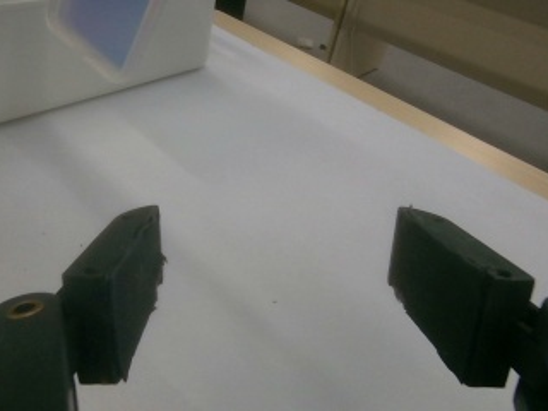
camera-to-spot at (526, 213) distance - 33 cm.
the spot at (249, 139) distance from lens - 34 cm.
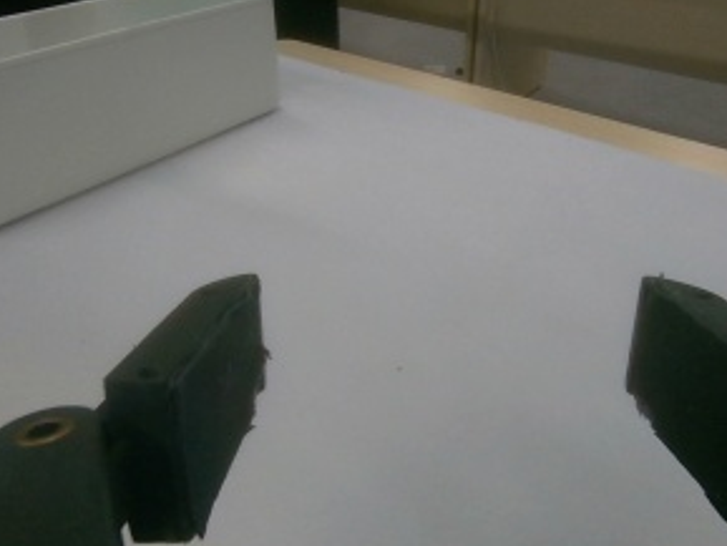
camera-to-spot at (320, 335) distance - 27 cm.
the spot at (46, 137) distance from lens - 34 cm.
